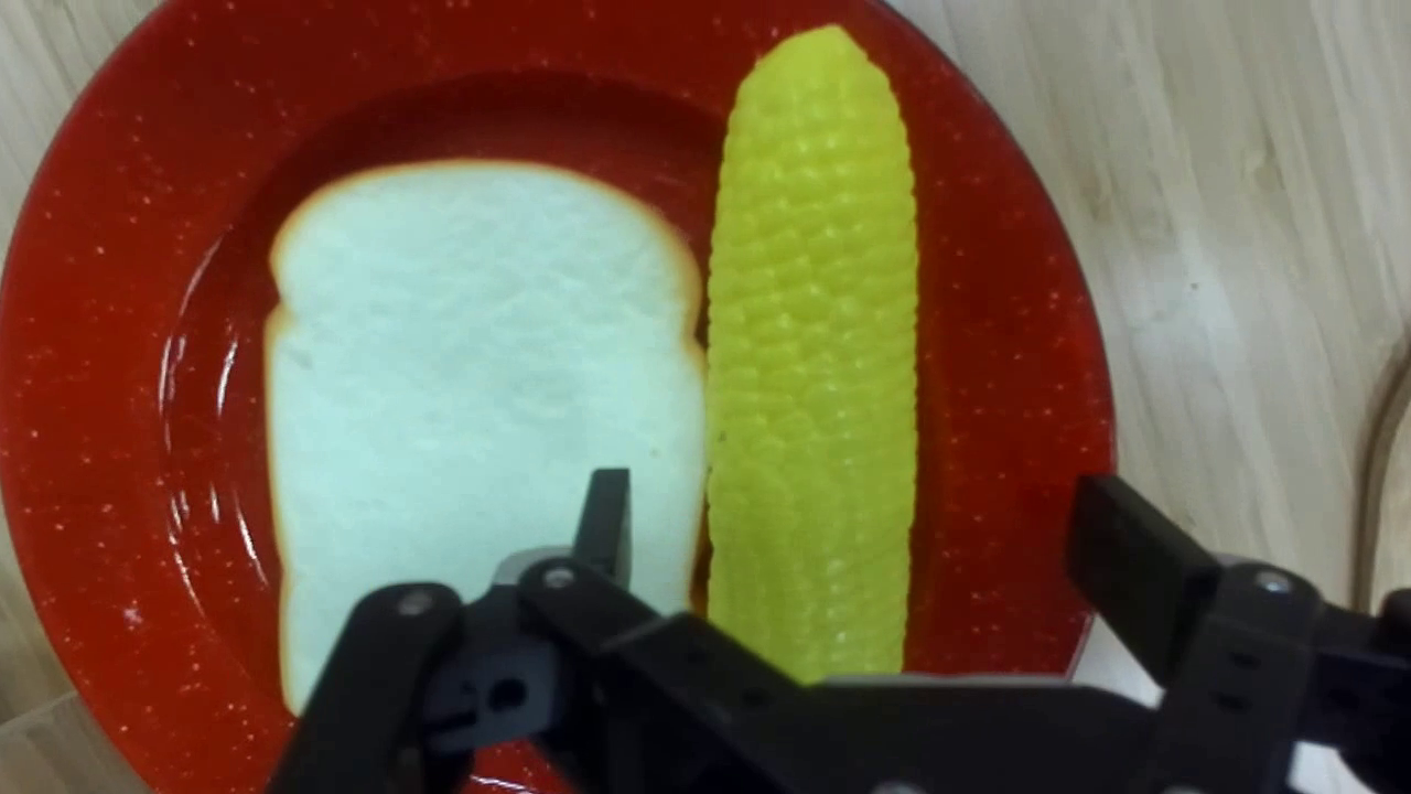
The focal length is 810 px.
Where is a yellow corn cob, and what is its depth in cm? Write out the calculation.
Location: (814, 364)
Endpoints: (707, 353), (916, 354)
Apparent span = √((916 - 707)² + (354 - 353)²) = 209 px
True span ≈ 3.8 cm
Depth = focal length × true span / apparent span = 810 × 3.8 / 209 = 14.7 cm
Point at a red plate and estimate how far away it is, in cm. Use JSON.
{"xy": [1013, 353], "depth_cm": 16.0}
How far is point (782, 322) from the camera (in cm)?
14.0
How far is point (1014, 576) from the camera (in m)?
0.170
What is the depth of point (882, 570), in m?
0.154
